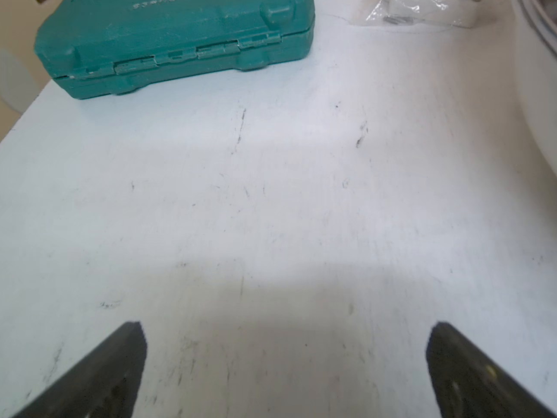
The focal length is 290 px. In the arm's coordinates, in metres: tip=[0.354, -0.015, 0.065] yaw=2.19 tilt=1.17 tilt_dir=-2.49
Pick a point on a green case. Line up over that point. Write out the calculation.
Green case: at (191, 13)
Spot straight below the gripper: (298, 366)
Error right in the image ≈ -0.077 m
Error up in the image ≈ 0.224 m
Image right, in the arm's axes = (cos(yaw), sin(yaw)) = (cos(2.19), sin(2.19)) = (-0.580, 0.814)
Image up, in the arm's axes = (-sin(yaw), cos(yaw)) = (-0.814, -0.580)
Move = error right * image right + error up * image up = -0.077 * (-0.580, 0.814) + 0.224 * (-0.814, -0.580) = (-0.138, -0.193) m
New position = tip + move = (0.354, -0.015) + (-0.138, -0.193) = (0.216, -0.208) m
Length of the move = sqrt((-0.138)^2 + (-0.193)^2) = 0.237 m
Lined up before moving (within 0.02 m)? 0.237 >= 0.02, so no
